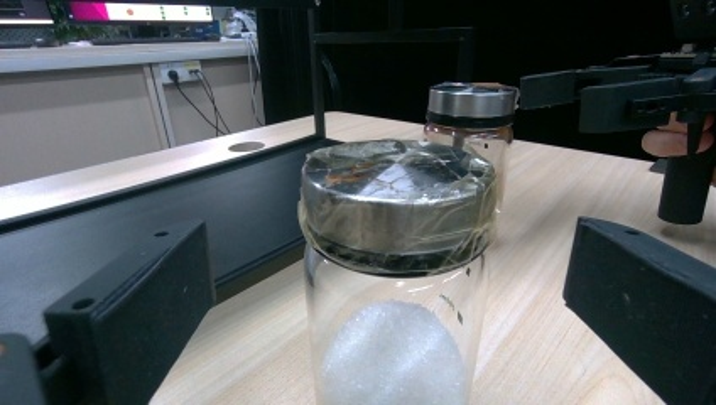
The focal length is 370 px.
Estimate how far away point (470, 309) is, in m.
0.11
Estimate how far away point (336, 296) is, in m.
0.11
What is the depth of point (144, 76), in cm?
142.9
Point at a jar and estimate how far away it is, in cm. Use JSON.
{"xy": [395, 206], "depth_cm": 9.0}
